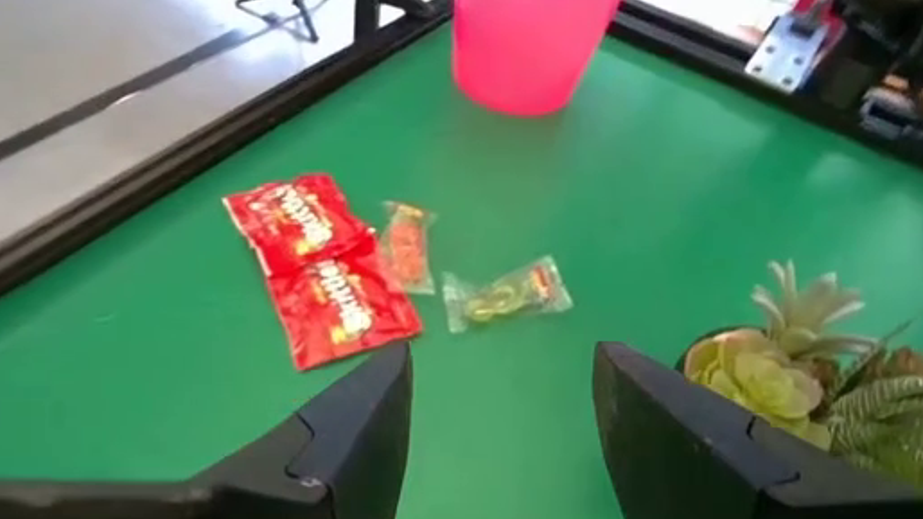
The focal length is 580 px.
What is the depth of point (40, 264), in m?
0.33
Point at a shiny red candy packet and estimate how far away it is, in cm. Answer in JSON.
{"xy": [291, 216], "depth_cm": 37.8}
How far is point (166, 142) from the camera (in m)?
1.66
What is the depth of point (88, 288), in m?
0.33
